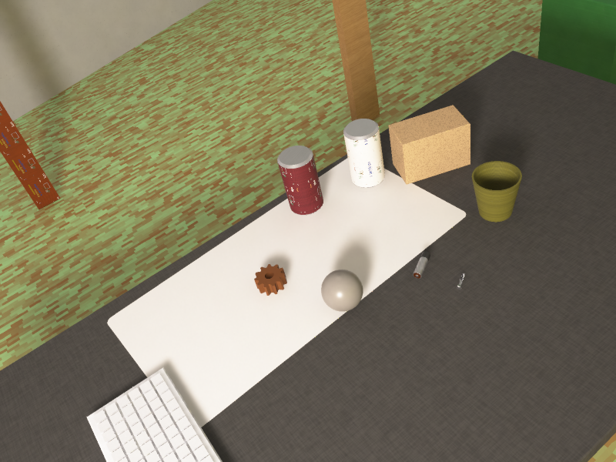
1. am i right that the gear at 270,279 is further from camera than point 242,167
Yes or no?
No
2. am i right that the box at 430,144 is further from camera than point 420,455
Yes or no?
Yes
3. am i right that point 262,90 is further from camera than the can at 364,152
Yes or no?
Yes
